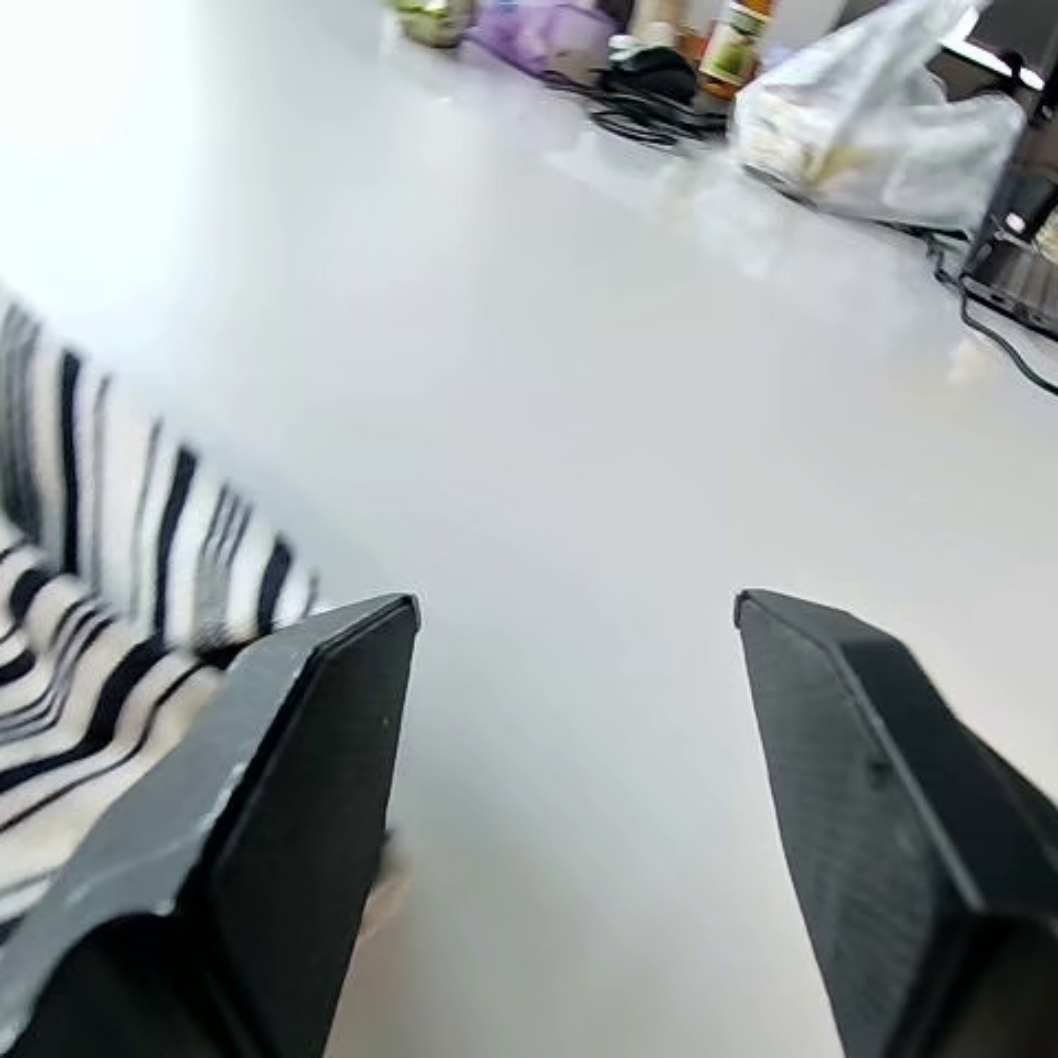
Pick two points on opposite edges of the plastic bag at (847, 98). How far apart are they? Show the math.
Physical span ~ 24.5 cm
Endpoints: (750, 84), (1024, 125)
Apparent span = sqrt((1024 - 750)**2 + (125 - 84)**2) = 277 px
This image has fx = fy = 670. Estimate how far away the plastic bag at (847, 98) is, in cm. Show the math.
Depth = focal length * physical span / apparent span = 670 * 24.5 / 277 = 59.3 cm
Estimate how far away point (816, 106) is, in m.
0.63
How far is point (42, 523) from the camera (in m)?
0.15
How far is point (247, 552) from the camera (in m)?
0.16
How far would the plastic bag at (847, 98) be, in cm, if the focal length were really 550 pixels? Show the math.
Depth = focal length * physical span / apparent span = 550 * 24.5 / 277 = 48.6 cm
